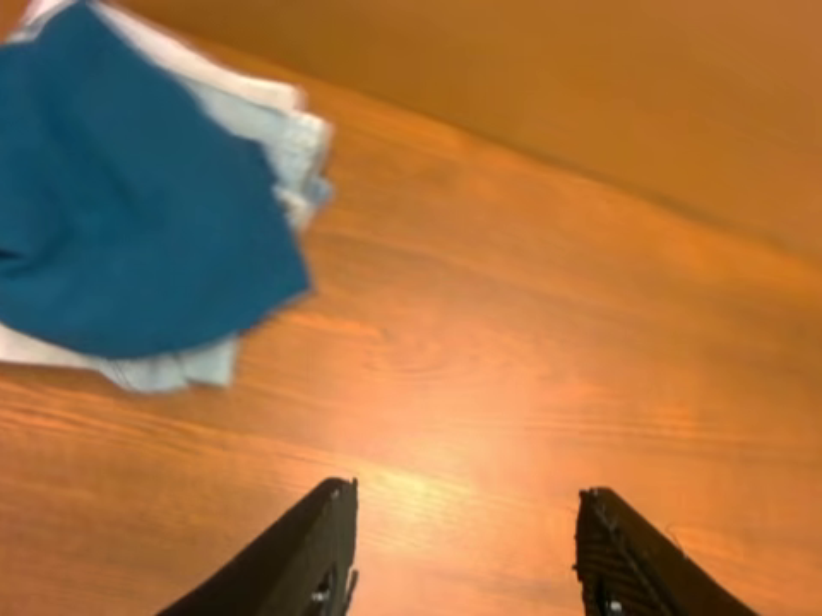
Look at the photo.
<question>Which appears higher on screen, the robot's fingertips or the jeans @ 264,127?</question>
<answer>The jeans @ 264,127.</answer>
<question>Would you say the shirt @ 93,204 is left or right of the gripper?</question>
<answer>Left.</answer>
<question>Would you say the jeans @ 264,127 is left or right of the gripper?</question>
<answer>Left.</answer>
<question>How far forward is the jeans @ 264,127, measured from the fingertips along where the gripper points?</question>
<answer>0.387 m.</answer>
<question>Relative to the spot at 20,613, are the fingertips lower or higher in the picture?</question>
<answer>Higher.</answer>
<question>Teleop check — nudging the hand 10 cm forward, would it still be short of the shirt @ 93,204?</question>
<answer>Yes.</answer>
